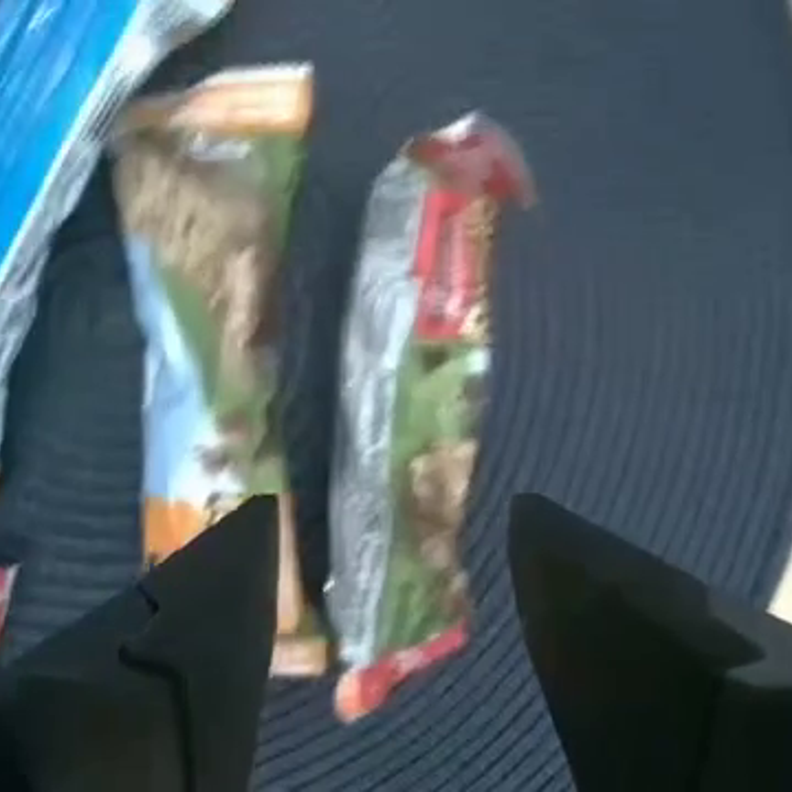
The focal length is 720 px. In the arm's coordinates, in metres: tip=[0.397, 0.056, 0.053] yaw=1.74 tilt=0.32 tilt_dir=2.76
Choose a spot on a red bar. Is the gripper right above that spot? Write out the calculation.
Red bar: at (416, 397)
Spot straight below the gripper: (345, 471)
Error right in the image ≈ 0.015 m
Error up in the image ≈ 0.016 m
Image right, in the arm's axes = (cos(yaw), sin(yaw)) = (cos(1.74), sin(1.74)) = (-0.168, 0.986)
Image up, in the arm's axes = (-sin(yaw), cos(yaw)) = (-0.986, -0.168)
Move = error right * image right + error up * image up = 0.015 * (-0.168, 0.986) + 0.016 * (-0.986, -0.168) = (-0.018, 0.012) m
Target = tip + move = (0.397, 0.056) + (-0.018, 0.012) = (0.379, 0.068) m
Length of the move = sqrt((-0.018)^2 + 0.012^2) = 0.022 m
Lined up (within 0.02 m)? 0.022 >= 0.02, so no
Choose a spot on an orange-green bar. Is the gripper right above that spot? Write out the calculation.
Orange-green bar: at (210, 331)
Spot straight below the gripper: (345, 471)
Error right in the image ≈ -0.027 m
Error up in the image ≈ 0.030 m
Image right, in the arm's axes = (cos(yaw), sin(yaw)) = (cos(1.74), sin(1.74)) = (-0.168, 0.986)
Image up, in the arm's axes = (-sin(yaw), cos(yaw)) = (-0.986, -0.168)
Move = error right * image right + error up * image up = -0.027 * (-0.168, 0.986) + 0.030 * (-0.986, -0.168) = (-0.025, -0.032) m
Target = tip + move = (0.397, 0.056) + (-0.025, -0.032) = (0.372, 0.024) m
Length of the move = sqrt((-0.025)^2 + (-0.032)^2) = 0.041 m
Lined up (within 0.02 m)? 0.041 >= 0.02, so no
